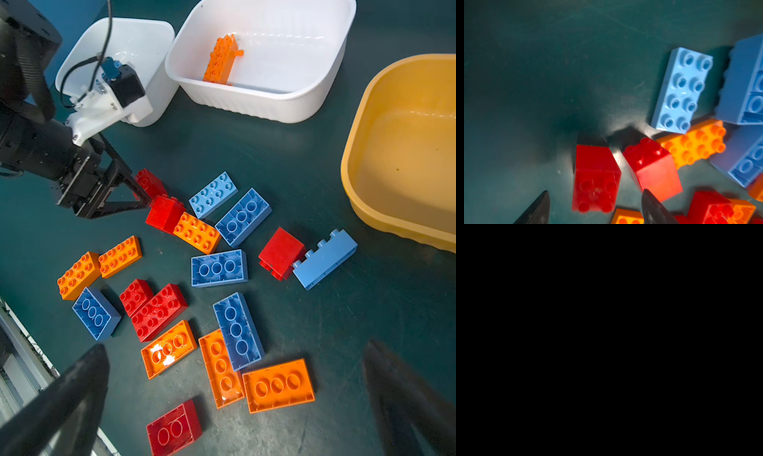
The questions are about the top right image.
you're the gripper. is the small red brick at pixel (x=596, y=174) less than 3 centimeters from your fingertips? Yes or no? yes
